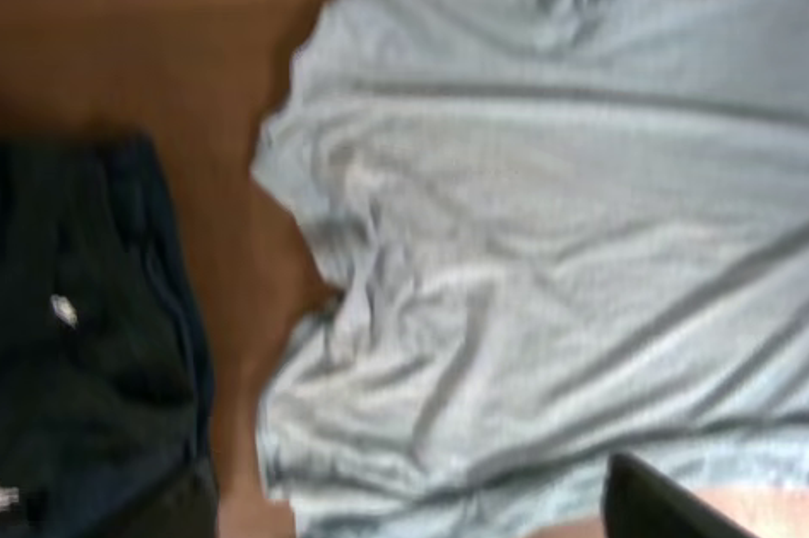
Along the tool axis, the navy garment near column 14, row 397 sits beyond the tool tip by seventeen centimetres.
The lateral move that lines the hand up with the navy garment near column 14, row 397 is twenty-two centimetres to the left.
